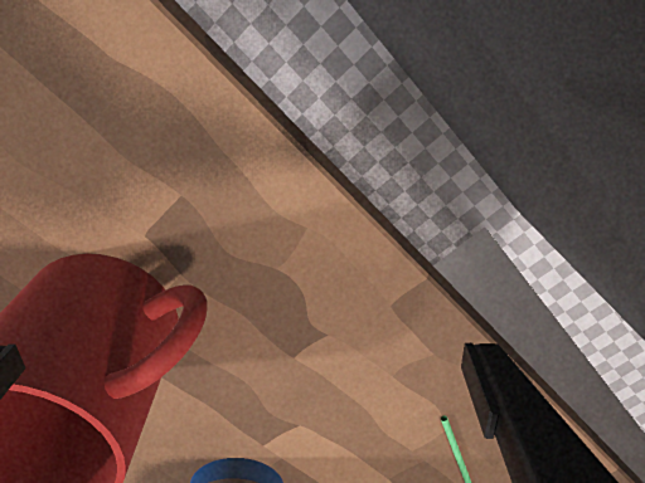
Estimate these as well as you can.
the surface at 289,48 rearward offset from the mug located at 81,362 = 34.8 inches
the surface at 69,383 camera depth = 6.6 inches
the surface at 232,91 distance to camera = 7.8 inches
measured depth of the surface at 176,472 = 12.3 inches
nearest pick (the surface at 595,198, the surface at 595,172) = The surface at 595,172
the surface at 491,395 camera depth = 3.9 inches
